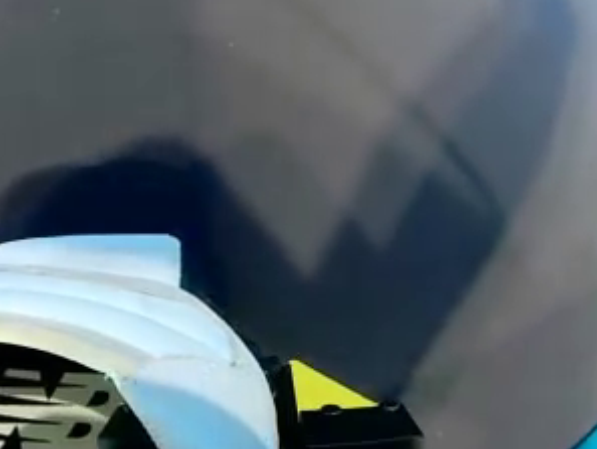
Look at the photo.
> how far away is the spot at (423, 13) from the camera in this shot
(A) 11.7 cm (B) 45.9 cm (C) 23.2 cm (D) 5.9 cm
C
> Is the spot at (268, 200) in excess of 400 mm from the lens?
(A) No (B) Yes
A
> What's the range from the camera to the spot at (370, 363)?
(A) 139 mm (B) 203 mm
B
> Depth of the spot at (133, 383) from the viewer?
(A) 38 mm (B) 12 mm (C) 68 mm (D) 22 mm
C
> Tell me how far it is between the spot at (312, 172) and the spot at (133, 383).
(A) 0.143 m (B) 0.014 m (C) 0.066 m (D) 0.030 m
A
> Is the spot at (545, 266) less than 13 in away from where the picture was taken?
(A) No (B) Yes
B
